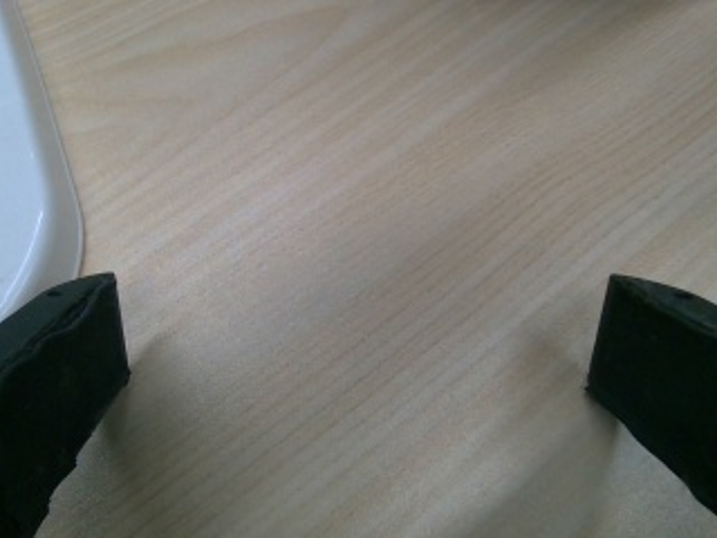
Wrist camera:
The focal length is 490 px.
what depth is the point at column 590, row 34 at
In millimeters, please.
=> The camera sees the point at column 590, row 34 at a depth of 150 millimeters.
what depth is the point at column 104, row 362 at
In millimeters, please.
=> The camera sees the point at column 104, row 362 at a depth of 77 millimeters.
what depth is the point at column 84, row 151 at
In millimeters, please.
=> The camera sees the point at column 84, row 151 at a depth of 121 millimeters.
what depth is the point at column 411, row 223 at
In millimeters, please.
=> The camera sees the point at column 411, row 223 at a depth of 118 millimeters.
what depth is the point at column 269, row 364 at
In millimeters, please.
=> The camera sees the point at column 269, row 364 at a depth of 101 millimeters.
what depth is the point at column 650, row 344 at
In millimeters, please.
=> The camera sees the point at column 650, row 344 at a depth of 75 millimeters.
